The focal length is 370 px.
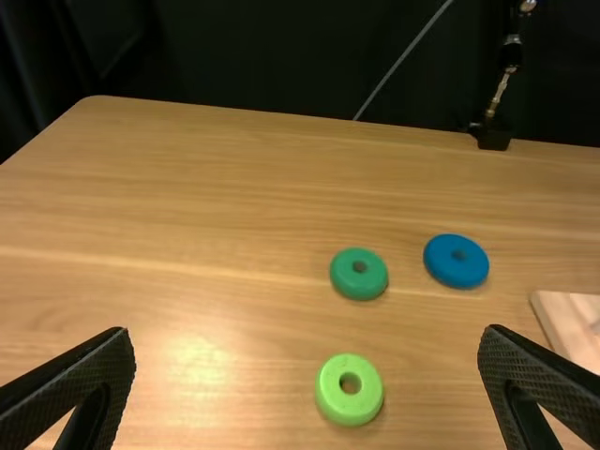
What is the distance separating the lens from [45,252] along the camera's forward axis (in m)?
0.369

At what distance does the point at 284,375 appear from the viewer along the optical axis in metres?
0.296

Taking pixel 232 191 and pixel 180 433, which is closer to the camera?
pixel 180 433

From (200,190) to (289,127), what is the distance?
206 millimetres

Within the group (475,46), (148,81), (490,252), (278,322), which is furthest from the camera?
(148,81)

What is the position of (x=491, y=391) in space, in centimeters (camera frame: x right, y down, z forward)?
(4.0, 3.6, 7.7)

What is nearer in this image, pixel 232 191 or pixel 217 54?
pixel 232 191

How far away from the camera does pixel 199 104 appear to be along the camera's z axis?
2.064 feet

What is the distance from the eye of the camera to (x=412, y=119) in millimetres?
680

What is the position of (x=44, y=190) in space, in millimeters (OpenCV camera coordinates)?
(-313, -39, 439)

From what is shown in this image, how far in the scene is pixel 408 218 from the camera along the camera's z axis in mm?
450

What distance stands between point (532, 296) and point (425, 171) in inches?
9.19

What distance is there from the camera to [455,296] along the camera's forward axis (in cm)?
36.8

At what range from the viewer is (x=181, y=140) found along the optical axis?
0.544 metres

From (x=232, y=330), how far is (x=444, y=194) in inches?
13.13

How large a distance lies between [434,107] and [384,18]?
0.179 metres

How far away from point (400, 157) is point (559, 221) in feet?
0.735

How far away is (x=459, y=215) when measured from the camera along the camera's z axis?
0.464m

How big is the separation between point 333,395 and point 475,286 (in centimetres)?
20.2

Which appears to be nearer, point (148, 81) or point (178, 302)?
point (178, 302)

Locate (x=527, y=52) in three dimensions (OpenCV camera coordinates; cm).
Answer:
(38.6, -29.5, 62.4)

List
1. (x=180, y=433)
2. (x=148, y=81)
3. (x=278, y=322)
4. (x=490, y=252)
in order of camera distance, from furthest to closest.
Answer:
1. (x=148, y=81)
2. (x=490, y=252)
3. (x=278, y=322)
4. (x=180, y=433)

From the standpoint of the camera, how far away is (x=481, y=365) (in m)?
0.082
